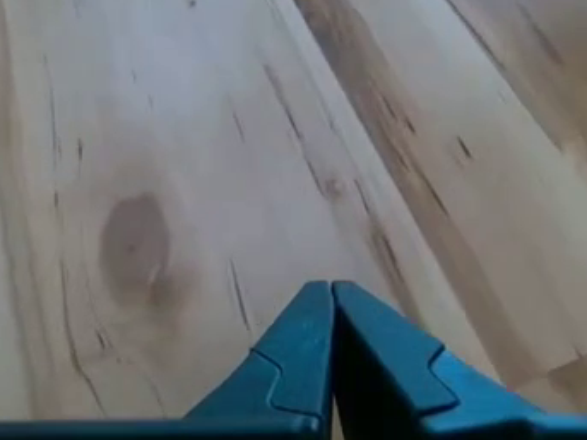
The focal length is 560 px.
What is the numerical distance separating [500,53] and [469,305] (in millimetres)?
80

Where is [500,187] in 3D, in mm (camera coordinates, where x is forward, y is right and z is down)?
(140, 52, -8)

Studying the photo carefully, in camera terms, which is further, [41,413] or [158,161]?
[158,161]

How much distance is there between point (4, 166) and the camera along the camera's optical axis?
145 mm

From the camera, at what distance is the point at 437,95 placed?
155 millimetres

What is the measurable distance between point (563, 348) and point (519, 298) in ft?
0.044

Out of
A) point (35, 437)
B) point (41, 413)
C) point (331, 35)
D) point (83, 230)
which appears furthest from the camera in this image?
point (331, 35)

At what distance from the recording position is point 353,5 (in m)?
0.173

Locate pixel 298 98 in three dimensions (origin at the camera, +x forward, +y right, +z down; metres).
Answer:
(0.155, 0.001, -0.034)

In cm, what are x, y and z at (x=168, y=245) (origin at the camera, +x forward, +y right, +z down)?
(13.3, -3.0, 0.6)

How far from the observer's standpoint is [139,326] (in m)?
0.124

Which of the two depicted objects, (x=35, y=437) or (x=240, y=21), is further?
(x=240, y=21)

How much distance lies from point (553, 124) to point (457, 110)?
25 millimetres

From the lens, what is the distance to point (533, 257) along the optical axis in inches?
5.16

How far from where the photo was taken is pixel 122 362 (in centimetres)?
12.0

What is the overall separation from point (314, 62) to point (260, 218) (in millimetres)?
53

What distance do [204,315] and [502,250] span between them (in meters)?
0.071

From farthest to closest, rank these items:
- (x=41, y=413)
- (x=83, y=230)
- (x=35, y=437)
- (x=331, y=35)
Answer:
(x=331, y=35)
(x=83, y=230)
(x=41, y=413)
(x=35, y=437)

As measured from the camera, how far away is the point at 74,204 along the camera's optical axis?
0.456 ft

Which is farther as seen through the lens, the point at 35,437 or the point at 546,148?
the point at 546,148

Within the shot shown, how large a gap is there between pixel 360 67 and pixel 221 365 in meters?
0.092

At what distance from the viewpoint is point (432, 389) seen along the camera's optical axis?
2.55 inches

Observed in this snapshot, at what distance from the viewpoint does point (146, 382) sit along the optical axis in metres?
0.118
